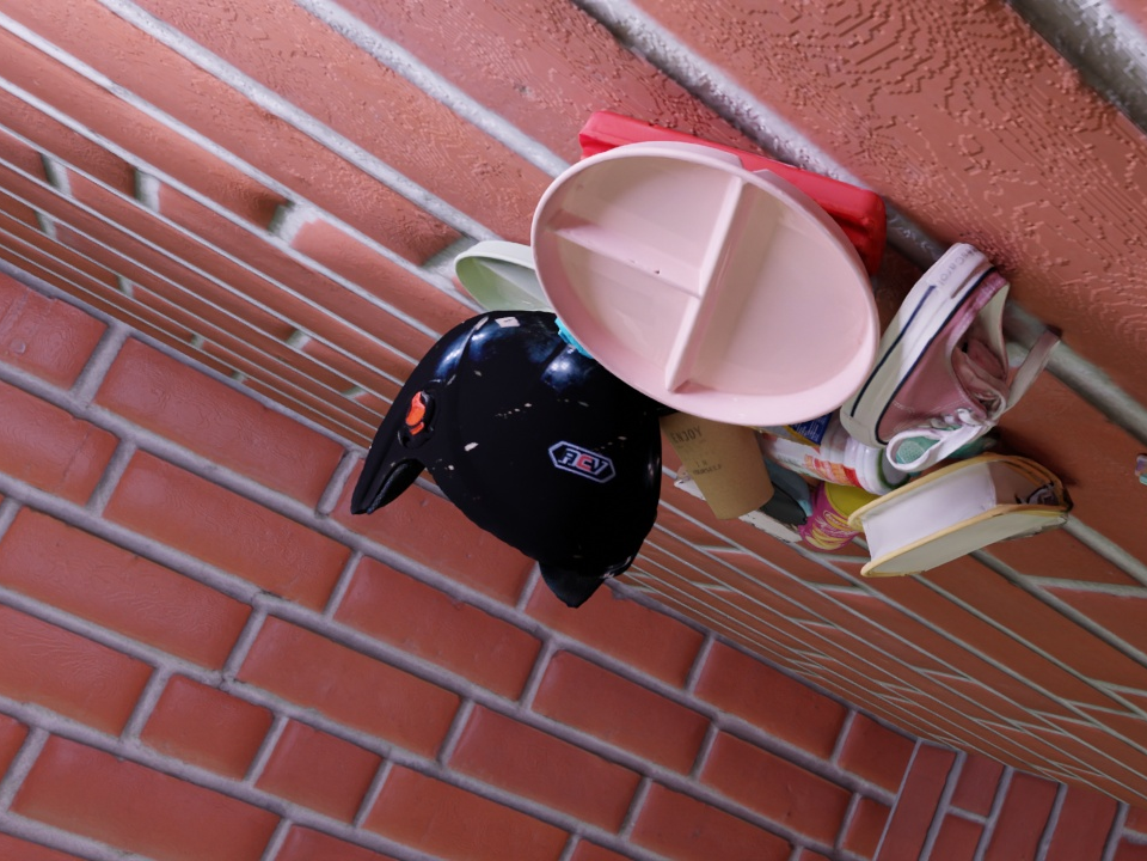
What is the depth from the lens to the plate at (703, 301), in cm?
68.7
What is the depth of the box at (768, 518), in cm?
130.0
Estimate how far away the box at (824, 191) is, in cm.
70.8
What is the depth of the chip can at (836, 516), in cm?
116.2
